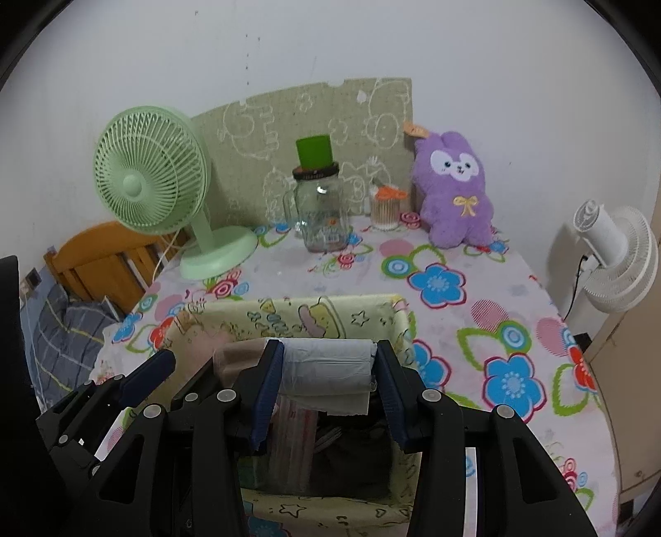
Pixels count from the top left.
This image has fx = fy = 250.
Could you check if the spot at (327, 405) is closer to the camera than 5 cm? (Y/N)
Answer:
N
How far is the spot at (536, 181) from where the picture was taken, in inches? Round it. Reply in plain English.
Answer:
The camera sees the spot at (536, 181) at a depth of 16 in.
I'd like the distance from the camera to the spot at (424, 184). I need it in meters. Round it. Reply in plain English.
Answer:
The distance between the lens and the spot at (424, 184) is 0.39 m.
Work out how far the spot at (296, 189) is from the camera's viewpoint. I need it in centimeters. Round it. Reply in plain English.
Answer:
The camera sees the spot at (296, 189) at a depth of 37 cm.
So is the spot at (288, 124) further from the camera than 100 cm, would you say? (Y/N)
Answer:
N
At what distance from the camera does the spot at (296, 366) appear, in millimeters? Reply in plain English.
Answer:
The spot at (296, 366) sits 111 mm from the camera.
